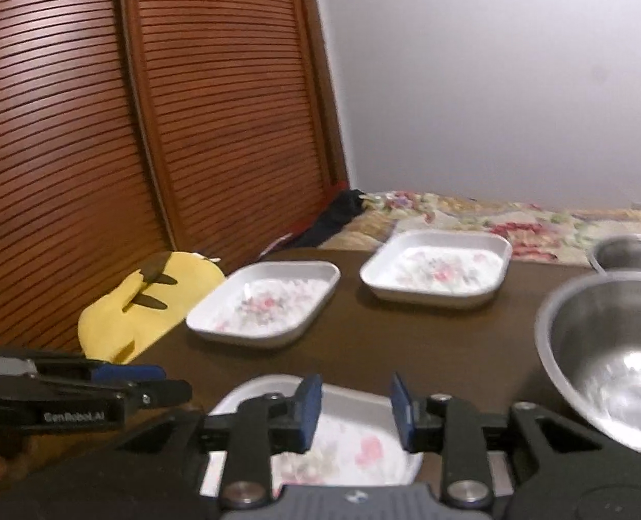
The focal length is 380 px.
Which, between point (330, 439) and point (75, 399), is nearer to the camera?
point (75, 399)

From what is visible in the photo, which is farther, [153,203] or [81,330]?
[153,203]

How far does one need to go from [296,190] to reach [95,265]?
764 mm

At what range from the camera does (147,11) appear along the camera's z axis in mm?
765

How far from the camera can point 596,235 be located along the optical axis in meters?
1.012

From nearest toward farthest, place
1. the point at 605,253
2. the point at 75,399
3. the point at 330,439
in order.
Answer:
the point at 75,399, the point at 330,439, the point at 605,253

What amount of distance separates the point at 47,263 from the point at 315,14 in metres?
2.214

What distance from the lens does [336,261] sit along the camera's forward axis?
0.518 meters

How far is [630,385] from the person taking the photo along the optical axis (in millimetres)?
199

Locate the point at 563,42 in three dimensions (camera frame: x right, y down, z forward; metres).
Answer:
(1.230, -1.194, 1.471)

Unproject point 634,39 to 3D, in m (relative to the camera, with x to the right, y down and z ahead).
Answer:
(1.565, -1.219, 1.213)

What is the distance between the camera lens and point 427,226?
1311 mm

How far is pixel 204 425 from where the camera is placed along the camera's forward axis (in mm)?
84

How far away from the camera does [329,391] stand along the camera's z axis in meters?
0.251

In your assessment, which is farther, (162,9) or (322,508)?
(162,9)

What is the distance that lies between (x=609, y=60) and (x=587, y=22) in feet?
0.774

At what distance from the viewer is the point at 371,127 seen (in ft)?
7.691

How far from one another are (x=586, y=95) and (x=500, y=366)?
2026 mm

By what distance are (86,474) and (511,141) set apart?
2.253 metres

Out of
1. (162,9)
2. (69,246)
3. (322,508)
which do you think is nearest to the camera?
(322,508)

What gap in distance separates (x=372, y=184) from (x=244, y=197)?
4.989 feet

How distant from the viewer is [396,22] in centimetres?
194.2

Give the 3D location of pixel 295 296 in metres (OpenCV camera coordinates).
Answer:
(-0.029, 0.041, 0.432)
